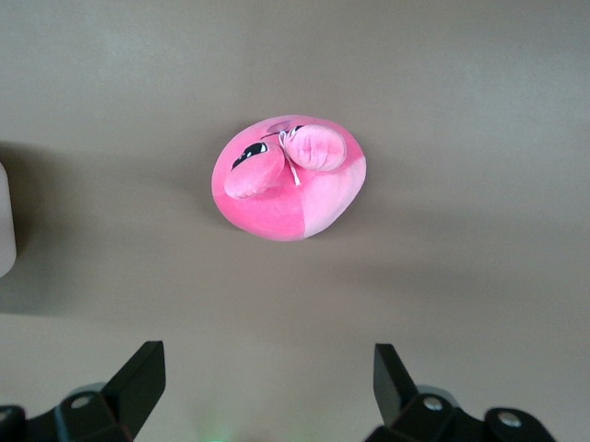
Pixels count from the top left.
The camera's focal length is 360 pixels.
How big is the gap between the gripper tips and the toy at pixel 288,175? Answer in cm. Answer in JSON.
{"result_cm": 20.4}
